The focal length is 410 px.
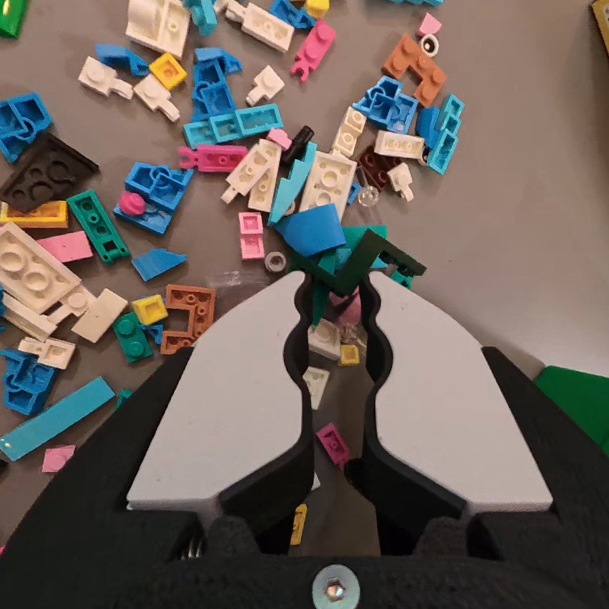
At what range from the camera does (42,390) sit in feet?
0.454

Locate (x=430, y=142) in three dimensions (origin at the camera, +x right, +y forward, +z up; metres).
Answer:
(0.051, 0.161, 0.065)

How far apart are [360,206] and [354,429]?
3.71 inches

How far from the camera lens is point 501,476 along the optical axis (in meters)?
0.064

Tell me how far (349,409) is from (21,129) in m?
0.148

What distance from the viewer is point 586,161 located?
19.4 cm

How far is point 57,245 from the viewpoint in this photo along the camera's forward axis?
0.133 m

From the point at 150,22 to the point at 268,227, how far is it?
71 mm

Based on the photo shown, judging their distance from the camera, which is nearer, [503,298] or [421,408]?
[421,408]

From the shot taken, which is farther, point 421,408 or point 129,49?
point 129,49

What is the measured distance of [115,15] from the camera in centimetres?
13.4

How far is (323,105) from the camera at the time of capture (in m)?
0.155

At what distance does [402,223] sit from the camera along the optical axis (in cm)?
17.1

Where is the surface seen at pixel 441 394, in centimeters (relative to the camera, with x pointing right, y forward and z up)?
(2.8, 8.0, -1.8)

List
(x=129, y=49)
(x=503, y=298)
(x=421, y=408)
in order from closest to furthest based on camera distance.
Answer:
(x=421, y=408)
(x=129, y=49)
(x=503, y=298)

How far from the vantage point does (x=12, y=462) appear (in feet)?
0.472

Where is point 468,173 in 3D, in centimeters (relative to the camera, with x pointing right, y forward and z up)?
(7.3, 17.6, 5.8)

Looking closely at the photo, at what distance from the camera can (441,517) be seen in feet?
0.194

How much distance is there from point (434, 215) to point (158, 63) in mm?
116

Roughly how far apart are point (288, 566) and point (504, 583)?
2.7cm

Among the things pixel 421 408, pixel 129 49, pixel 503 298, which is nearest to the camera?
pixel 421 408

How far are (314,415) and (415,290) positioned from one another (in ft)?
0.224
